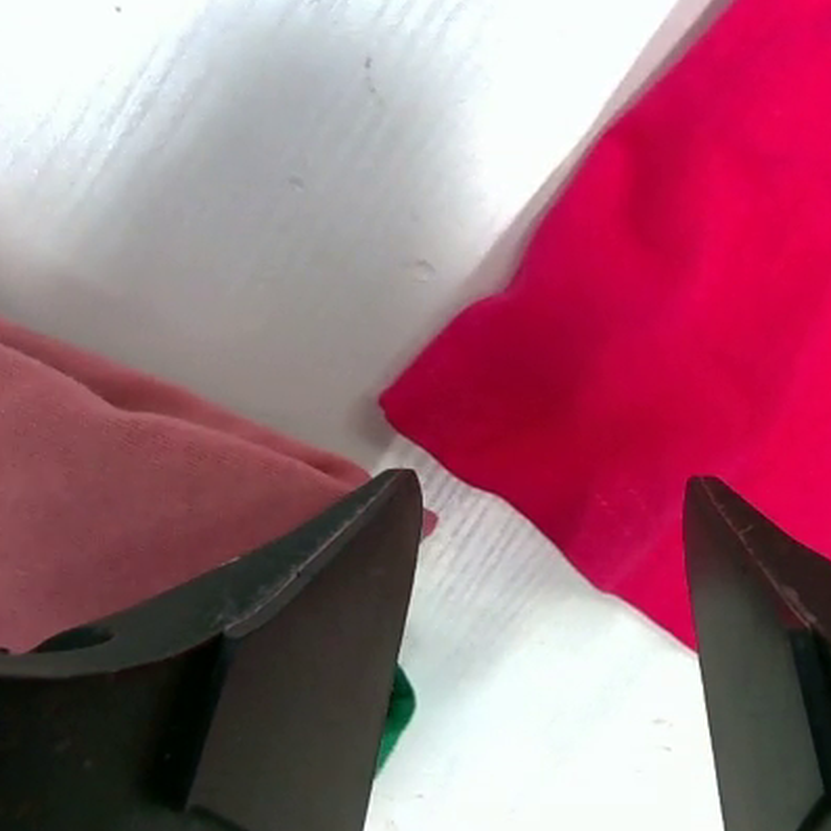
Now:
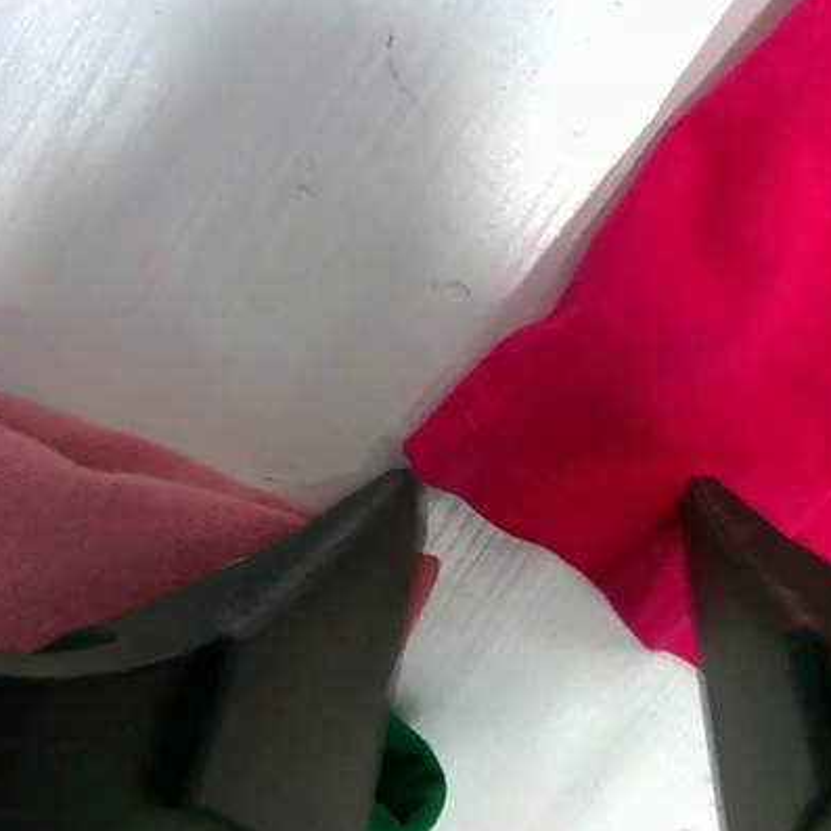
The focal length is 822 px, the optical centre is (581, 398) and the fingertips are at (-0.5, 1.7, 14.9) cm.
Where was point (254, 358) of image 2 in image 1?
[254, 320]
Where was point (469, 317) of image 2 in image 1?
[435, 291]
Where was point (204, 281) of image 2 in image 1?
[214, 256]
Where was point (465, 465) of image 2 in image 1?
[433, 421]
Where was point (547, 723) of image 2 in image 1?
[507, 655]
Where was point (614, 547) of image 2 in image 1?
[563, 495]
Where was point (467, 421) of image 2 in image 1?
[434, 381]
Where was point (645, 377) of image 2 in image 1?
[586, 345]
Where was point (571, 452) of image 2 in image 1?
[524, 411]
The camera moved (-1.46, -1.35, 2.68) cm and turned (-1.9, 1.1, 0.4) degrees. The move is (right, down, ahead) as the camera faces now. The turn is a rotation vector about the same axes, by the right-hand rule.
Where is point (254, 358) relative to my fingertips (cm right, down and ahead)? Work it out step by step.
Match in image 1: (254, 320)
Lens distortion: small
With the camera's turn undone = (254, 320) rotated by (1.9, -1.1, -0.4) degrees = (234, 294)
Shift in y = 294 - 358 = -64 px
Pixels from centre = 294 - 398 = -104 px
Depth = (focal length * move down - pixels from centre * move ahead) / shift = (822 * (-1.35) - (-104) * 2.68) / (-64) = (-1109.7 - (-278.72)) / (-64) = -830.98 / (-64) = 13.0 cm
Right of the camera = (x - centre x) * depth / focal length = (254 - 581) * 13.0 / 822 = -5.2 cm
Down from the camera = (y - centre y) * depth / focal length = (358 - 398) * 13.0 / 822 = -0.6 cm
From the fingertips = (right, down, depth) - fingertips = (-5.2, -0.6, 13.0) - (-0.5, 1.7, 14.9) = (-4.7, -2.3, -1.9) cm
If I closed now, would that point be between the fingertips? no
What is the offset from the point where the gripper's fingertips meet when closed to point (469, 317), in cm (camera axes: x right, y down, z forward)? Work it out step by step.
Match in image 1: (435, 291)
Lens distortion: small
With the camera's turn undone = (435, 291) rotated by (1.9, -1.1, -0.4) degrees = (417, 264)
Shift in y = 264 - 317 = -53 px
Pixels from centre = 264 - 398 = -134 px
Depth = (focal length * move down - pixels from centre * move ahead) / shift = (822 * (-1.35) - (-134) * 2.68) / (-53) = (-1109.7 - (-359.12)) / (-53) = -750.58 / (-53) = 14.2 cm
Right of the camera = (x - centre x) * depth / focal length = (469 - 581) * 14.2 / 822 = -1.9 cm
Down from the camera = (y - centre y) * depth / focal length = (317 - 398) * 14.2 / 822 = -1.4 cm
From the fingertips = (right, down, depth) - fingertips = (-1.9, -1.4, 14.2) - (-0.5, 1.7, 14.9) = (-1.4, -3.1, -0.7) cm
If I closed now, would that point be between the fingertips? no
